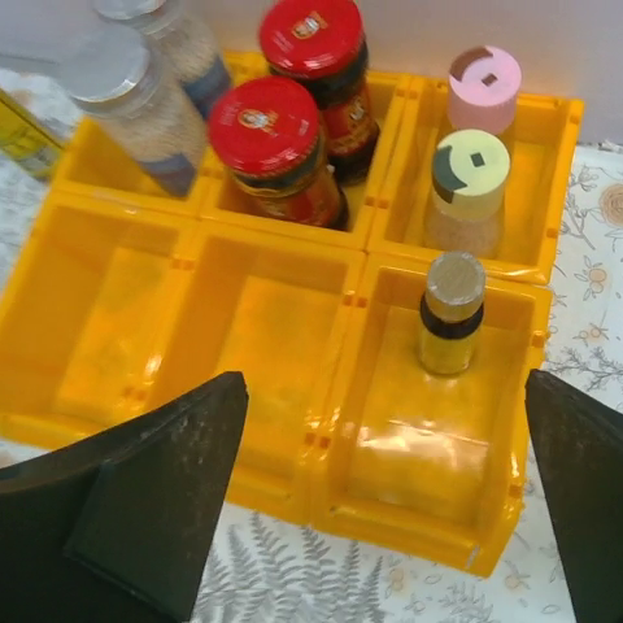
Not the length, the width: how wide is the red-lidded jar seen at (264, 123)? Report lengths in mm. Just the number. 57
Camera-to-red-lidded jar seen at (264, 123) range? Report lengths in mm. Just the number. 293
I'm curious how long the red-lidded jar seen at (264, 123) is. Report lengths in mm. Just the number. 89
